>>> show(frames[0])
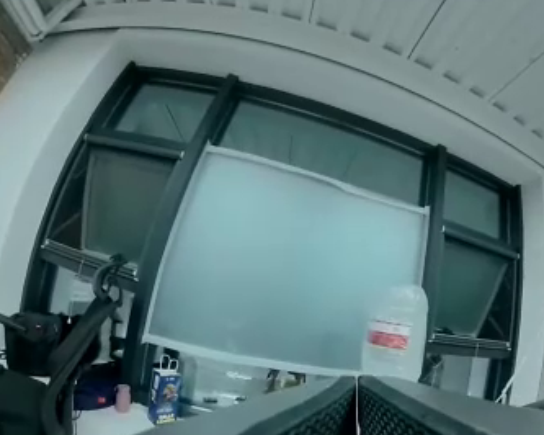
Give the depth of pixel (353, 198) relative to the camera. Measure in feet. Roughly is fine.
about 5ft
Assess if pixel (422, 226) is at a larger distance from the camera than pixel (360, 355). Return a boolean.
true
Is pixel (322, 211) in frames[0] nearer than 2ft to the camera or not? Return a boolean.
false
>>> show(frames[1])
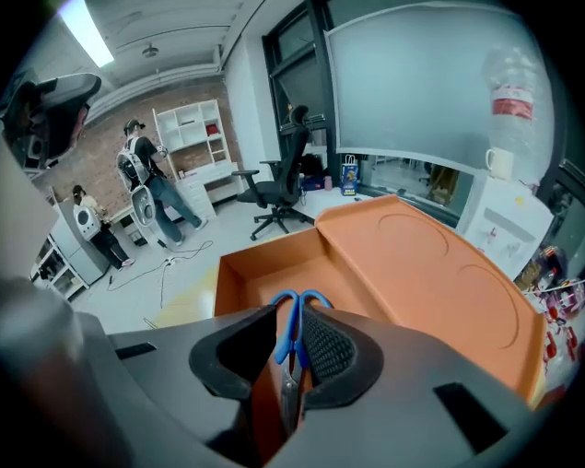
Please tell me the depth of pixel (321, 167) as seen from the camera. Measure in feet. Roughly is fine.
about 5ft
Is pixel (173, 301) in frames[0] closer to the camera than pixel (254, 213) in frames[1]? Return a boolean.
true
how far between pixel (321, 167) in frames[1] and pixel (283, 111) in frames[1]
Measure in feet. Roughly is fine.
about 3ft
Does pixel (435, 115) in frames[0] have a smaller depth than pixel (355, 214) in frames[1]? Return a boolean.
false
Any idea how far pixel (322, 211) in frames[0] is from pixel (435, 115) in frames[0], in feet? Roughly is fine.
about 3ft
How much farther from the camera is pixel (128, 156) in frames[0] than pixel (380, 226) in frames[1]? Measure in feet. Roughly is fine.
5ft
